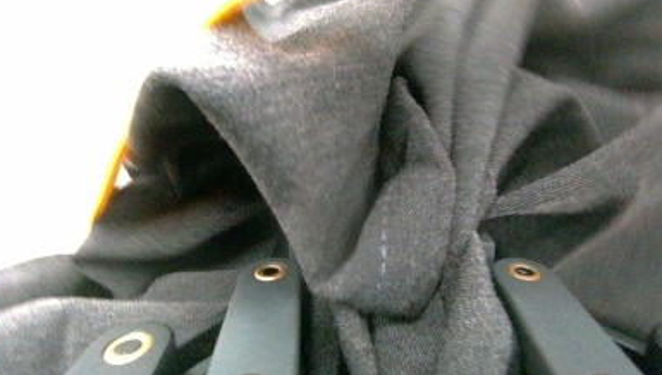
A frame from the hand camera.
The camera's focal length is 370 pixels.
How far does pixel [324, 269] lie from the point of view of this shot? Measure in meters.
~0.073 meters.
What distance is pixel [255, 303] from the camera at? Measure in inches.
~2.6 inches.
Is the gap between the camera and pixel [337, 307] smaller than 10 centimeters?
Yes.
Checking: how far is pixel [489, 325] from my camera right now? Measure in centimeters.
~5.9 centimeters.
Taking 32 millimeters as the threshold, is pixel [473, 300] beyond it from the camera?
Yes.
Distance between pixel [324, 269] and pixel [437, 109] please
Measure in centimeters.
~4.0 centimeters.
